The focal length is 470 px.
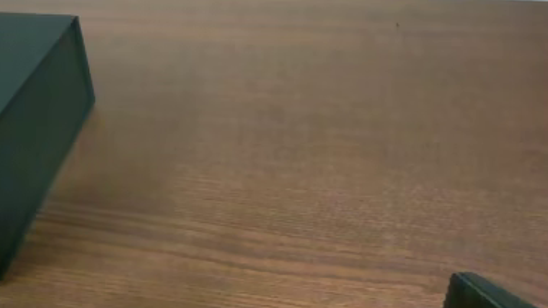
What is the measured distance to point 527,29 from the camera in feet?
1.762

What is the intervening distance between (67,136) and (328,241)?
0.203m

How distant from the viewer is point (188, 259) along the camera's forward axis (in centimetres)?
28.3

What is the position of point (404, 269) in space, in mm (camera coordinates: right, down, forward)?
(75, 68, 292)

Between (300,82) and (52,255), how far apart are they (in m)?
0.258

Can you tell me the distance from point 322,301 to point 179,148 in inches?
6.11

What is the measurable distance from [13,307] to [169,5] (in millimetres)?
396

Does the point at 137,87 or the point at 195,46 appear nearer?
the point at 137,87

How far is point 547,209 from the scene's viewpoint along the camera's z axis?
0.337 meters

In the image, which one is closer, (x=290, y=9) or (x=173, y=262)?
(x=173, y=262)

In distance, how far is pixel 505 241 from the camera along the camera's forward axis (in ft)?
1.031

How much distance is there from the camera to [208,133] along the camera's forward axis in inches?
14.64

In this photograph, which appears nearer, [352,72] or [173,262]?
[173,262]

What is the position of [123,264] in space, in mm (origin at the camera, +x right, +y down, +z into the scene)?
(-91, 66, 276)

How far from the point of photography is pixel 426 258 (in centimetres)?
29.8

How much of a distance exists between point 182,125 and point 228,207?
9.5cm

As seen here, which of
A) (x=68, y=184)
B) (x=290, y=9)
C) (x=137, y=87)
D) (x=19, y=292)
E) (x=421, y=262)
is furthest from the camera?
(x=290, y=9)

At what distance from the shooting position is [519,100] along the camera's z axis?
17.09 inches

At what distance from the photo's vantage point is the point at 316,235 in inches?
12.01

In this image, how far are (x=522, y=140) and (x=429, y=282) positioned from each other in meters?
0.170

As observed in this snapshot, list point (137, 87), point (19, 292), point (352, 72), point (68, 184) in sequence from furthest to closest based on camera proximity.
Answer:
point (352, 72)
point (137, 87)
point (68, 184)
point (19, 292)

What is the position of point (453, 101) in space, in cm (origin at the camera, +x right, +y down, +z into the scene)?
(15.4, -4.7, 42.6)

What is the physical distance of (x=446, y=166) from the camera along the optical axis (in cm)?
36.2
